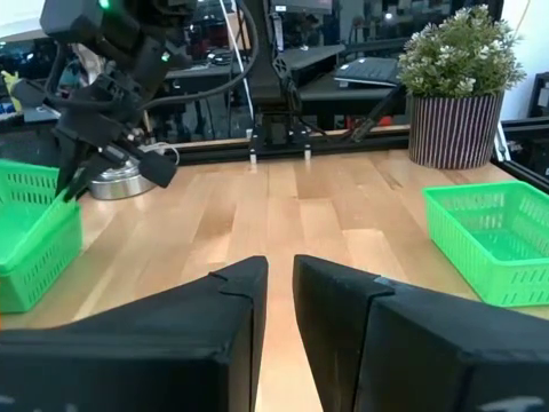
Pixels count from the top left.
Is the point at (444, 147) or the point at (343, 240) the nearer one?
The point at (343, 240).

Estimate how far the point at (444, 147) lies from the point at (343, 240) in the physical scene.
273 millimetres.

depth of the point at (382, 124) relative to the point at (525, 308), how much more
459 millimetres.

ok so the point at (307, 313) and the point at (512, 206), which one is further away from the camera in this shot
The point at (512, 206).

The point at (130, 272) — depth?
436 millimetres.

